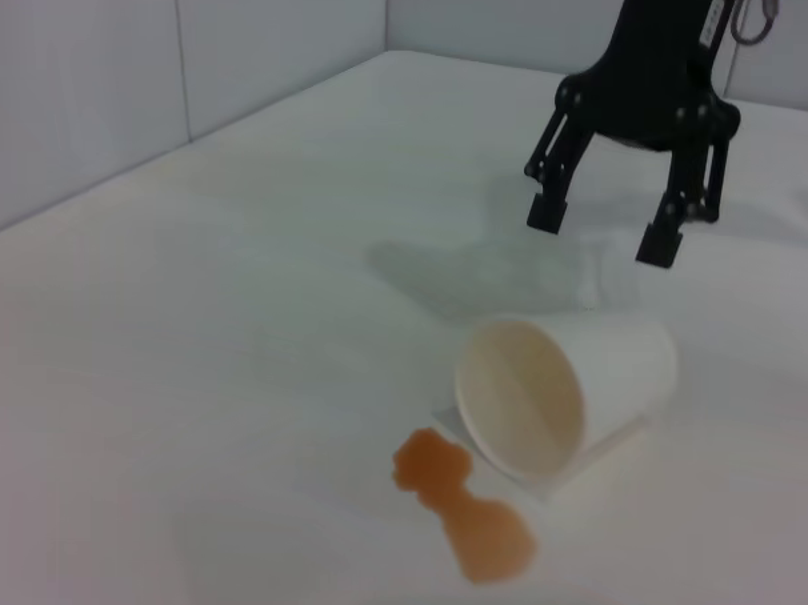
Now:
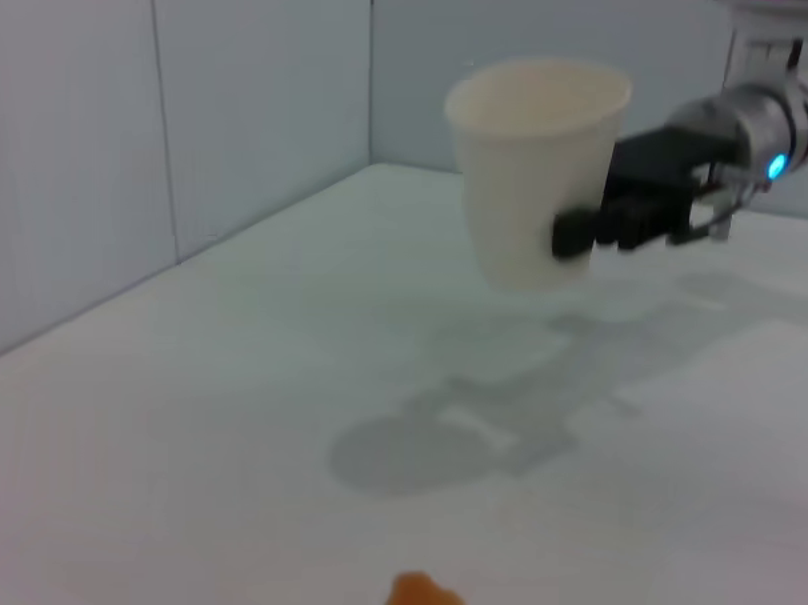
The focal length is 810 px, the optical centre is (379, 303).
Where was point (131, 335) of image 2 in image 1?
[145, 209]
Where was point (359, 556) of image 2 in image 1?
[370, 413]
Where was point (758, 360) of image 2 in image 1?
[771, 246]
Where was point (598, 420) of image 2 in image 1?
[608, 298]
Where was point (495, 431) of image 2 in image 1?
[505, 306]
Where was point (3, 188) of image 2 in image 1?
[14, 52]
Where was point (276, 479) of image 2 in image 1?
[290, 343]
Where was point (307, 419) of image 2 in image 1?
[320, 291]
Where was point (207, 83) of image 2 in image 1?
out of view
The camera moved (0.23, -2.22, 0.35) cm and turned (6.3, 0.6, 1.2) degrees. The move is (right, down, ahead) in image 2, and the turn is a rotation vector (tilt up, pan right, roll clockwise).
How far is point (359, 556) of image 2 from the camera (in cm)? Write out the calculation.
Same point in image 1: (370, 413)
Lens distortion: small
Corrected for the turn = (370, 413) rotated by (-6.3, -0.6, -1.2) degrees = (365, 506)
Shift in y = 506 − 556 = -50 px
Pixels from centre = 506 − 303 = 203 px
Depth = (focal length × move down − pixels from centre × move ahead) / shift = (810 × (-2.22) − 203 × 0.35) / (-50) = (-1798.2 − 71.05) / (-50) = -1869.25 / (-50) = 37.4 cm
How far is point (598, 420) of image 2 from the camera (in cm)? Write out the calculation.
Same point in image 1: (608, 298)
Lens distortion: small
Corrected for the turn = (608, 298) rotated by (-6.3, -0.6, -1.2) degrees = (601, 383)
Shift in y = 383 − 420 = -37 px
Pixels from centre = 383 − 303 = 80 px
Depth = (focal length × move down − pixels from centre × move ahead) / shift = (810 × (-2.22) − 80 × 0.35) / (-37) = (-1798.2 − 28) / (-37) = -1826.2 / (-37) = 49.4 cm
